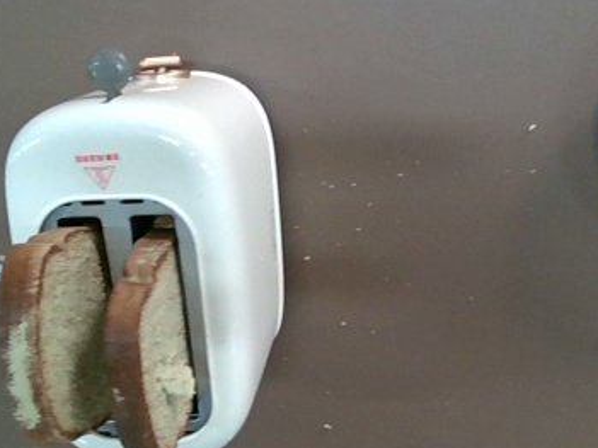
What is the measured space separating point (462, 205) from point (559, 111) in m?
0.098

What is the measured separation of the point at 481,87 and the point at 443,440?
0.303 meters

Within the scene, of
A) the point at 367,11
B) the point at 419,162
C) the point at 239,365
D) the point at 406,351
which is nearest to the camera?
the point at 239,365

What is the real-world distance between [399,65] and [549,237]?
177mm

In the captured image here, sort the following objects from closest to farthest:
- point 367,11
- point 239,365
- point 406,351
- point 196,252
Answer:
1. point 196,252
2. point 239,365
3. point 367,11
4. point 406,351

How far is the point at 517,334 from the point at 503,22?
0.807ft

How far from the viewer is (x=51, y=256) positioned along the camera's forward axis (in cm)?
31.6

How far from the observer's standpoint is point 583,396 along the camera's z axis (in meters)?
0.545

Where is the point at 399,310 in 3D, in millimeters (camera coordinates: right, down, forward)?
(82, 71, 536)

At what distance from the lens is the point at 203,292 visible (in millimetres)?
366

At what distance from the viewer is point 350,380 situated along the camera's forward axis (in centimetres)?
56.1

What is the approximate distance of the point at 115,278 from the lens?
37.8 centimetres

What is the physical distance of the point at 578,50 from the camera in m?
0.462

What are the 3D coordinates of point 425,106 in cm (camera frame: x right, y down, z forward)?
(9.3, -8.7, 48.4)

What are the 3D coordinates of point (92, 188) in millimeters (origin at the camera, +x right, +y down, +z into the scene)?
(-109, -19, 354)

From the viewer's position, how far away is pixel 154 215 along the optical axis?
0.378 m

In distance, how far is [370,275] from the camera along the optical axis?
20.83 inches

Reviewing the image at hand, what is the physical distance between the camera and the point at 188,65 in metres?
0.491

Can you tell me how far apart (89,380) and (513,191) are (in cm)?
32.9

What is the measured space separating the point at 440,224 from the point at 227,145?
0.693ft

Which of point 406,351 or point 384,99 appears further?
point 406,351

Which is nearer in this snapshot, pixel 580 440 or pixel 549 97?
pixel 549 97
